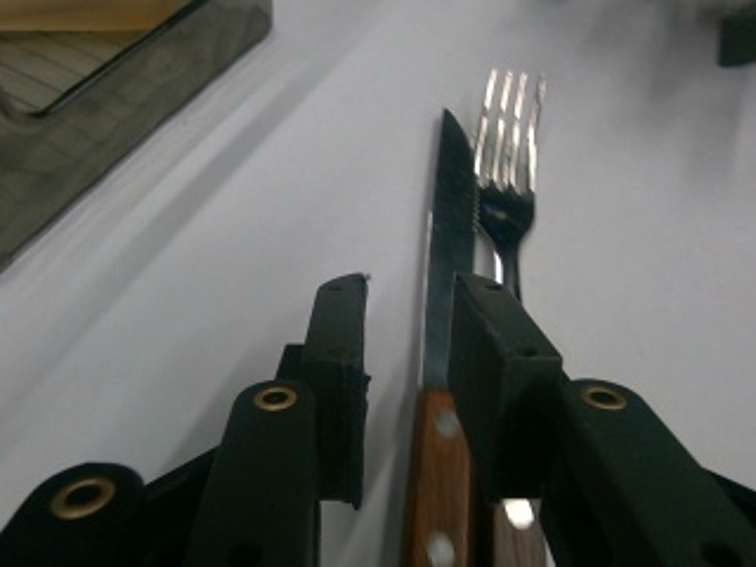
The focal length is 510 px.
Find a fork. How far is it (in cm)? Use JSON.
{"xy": [506, 159], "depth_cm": 18.3}
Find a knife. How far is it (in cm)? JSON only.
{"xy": [442, 509], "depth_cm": 11.0}
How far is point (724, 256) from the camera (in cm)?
17.1
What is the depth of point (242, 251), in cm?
15.1
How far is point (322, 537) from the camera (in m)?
0.115
